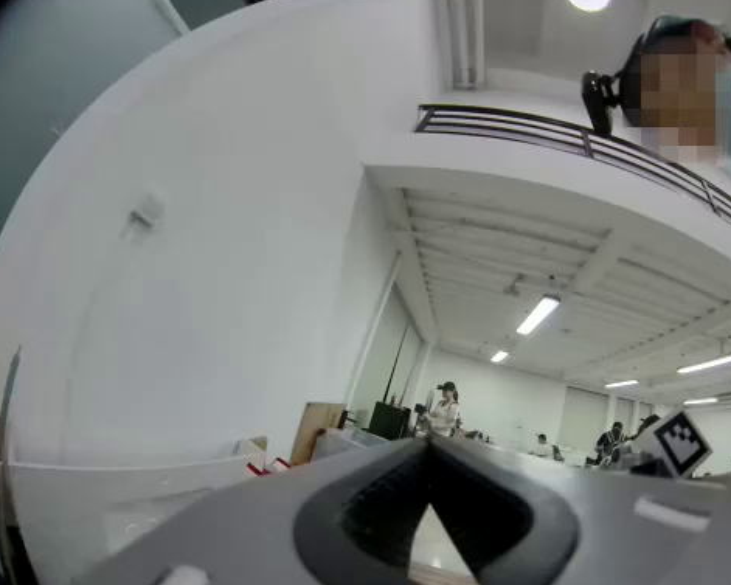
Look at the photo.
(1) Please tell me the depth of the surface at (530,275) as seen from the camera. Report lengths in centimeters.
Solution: 221.2 cm
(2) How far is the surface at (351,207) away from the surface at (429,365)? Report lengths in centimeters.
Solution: 519.9 cm
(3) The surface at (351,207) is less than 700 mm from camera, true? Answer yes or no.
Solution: No
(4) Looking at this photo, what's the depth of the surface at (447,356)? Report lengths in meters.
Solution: 5.812 m
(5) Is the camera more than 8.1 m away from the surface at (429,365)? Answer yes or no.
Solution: No
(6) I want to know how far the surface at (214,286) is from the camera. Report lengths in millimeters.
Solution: 915 mm
